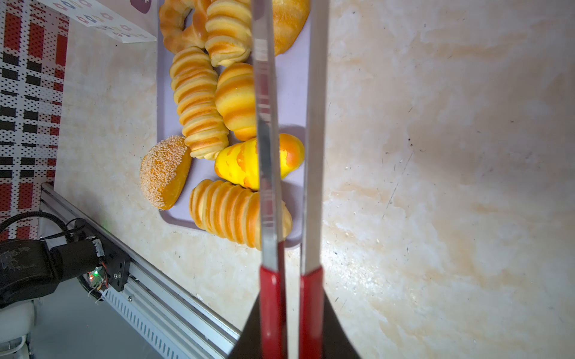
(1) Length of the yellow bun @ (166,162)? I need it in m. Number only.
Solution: 0.099
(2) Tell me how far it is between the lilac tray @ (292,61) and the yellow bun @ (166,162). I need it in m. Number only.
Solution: 0.208
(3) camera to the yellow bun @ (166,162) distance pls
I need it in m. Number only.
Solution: 0.276
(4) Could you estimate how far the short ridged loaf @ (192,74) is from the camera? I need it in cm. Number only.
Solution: 26.2
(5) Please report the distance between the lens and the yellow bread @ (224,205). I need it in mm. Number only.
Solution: 231
